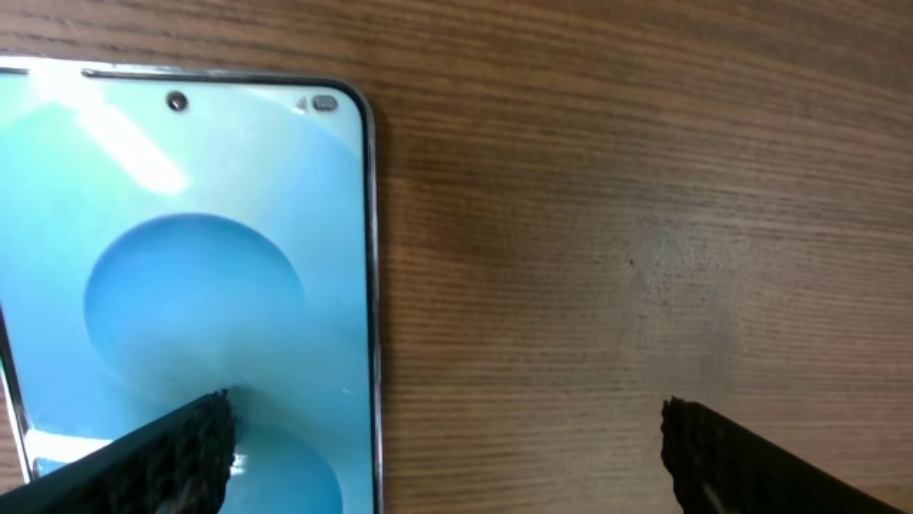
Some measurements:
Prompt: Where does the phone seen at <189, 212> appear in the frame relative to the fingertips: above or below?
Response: above

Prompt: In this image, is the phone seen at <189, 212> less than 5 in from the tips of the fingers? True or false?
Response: true

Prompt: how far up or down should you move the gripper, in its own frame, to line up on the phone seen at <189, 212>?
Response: up 1.6 in

